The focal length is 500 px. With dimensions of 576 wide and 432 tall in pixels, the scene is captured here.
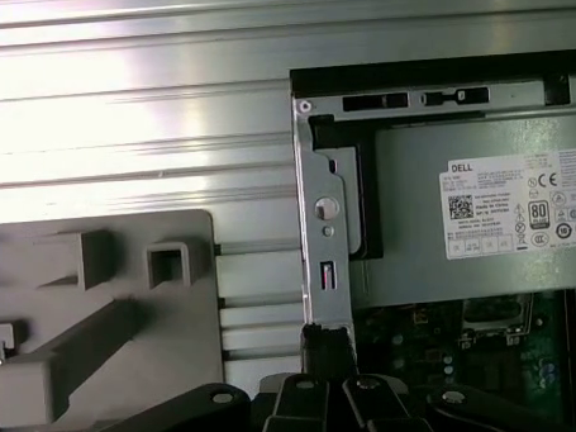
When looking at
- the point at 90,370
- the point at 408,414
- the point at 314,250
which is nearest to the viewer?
the point at 408,414

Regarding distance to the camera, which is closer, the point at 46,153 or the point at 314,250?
the point at 314,250

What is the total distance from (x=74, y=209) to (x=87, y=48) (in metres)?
0.12

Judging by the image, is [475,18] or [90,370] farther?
[475,18]

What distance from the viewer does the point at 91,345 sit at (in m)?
0.30

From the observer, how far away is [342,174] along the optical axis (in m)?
0.20

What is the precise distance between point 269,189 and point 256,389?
0.15m

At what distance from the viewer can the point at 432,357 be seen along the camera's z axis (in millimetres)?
358

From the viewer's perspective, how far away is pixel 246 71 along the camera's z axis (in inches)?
14.47

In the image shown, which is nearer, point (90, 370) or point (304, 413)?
point (304, 413)

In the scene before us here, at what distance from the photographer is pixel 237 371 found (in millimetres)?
381

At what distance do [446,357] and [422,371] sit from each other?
0.065 ft

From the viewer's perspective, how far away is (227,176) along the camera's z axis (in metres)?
0.37

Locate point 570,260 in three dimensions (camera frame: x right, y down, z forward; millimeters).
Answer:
(124, 19, 216)

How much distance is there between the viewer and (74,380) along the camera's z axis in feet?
0.87

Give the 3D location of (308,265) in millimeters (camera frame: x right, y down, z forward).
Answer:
(8, 20, 202)

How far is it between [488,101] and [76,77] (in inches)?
11.75

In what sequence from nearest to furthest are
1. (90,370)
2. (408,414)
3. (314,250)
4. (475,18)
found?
(408,414) → (314,250) → (90,370) → (475,18)

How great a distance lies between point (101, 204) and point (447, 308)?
0.26 meters

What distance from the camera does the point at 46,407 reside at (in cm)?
23.6

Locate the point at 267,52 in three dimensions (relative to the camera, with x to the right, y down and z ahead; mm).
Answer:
(-15, -121, 366)

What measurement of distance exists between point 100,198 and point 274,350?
0.563ft

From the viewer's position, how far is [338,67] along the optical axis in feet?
0.66
